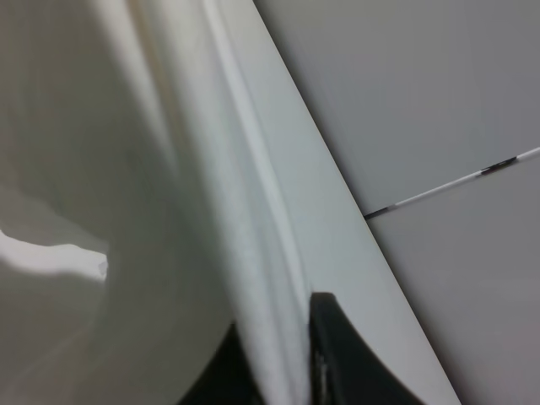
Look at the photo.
Of point 458,152 and point 327,160, which is a longer way from the camera?
Point 327,160
In this photo, does point 302,90 lie less than 20 inches from the point the shot was taken from?
No
What is the depth value of point 351,96? Round it.
25 inches
What's the camera depth reading for point 401,180? Round it.
25 inches
